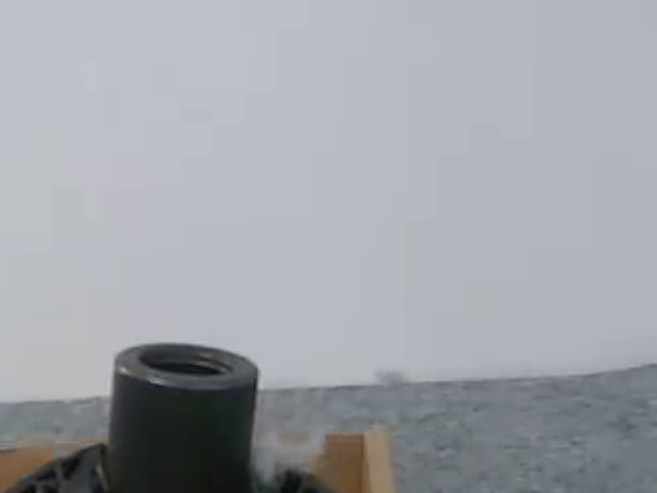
Depth of the point at x=608, y=106 from the viewer? Measure in centimetres.
49.1 cm
How far off is the point at x=246, y=140 from whoever took this picture? Measure in centimetres.
49.4 cm
Estimate depth: the point at x=52, y=154. Measure in centimetres.
49.8 cm
Find the depth of the point at x=654, y=388. Measure in centimetres.
50.7 cm
Is the point at x=412, y=98 nearer than 90 cm to the camera or not?
yes
What depth would a depth sensor at the camera report for the point at x=276, y=278? Measure in centimetres.
52.2 cm
